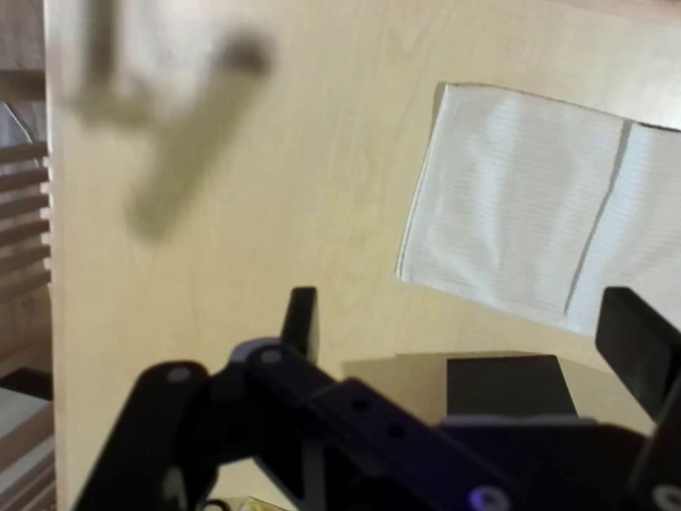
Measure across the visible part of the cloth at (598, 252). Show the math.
True span: about 21.6 cm
Opposite edges: (583, 332), (625, 119)
Apparent span = sqrt((625 - 583)^2 + (332 - 119)^2) = 217 px
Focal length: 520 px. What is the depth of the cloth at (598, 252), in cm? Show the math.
Depth = focal length * true span / apparent span = 520 * 21.6 / 217 = 51.8 cm
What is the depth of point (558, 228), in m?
0.51
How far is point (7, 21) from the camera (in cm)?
148.6
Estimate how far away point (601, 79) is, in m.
0.47
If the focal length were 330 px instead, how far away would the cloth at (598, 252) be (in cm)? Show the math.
Depth = focal length * true span / apparent span = 330 * 21.6 / 217 = 32.8 cm
